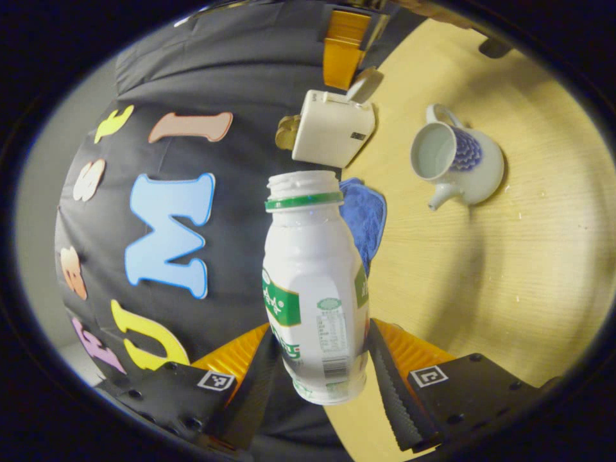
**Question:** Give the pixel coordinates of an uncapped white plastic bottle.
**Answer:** (313, 288)

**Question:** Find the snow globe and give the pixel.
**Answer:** The camera can't see the snow globe from here.

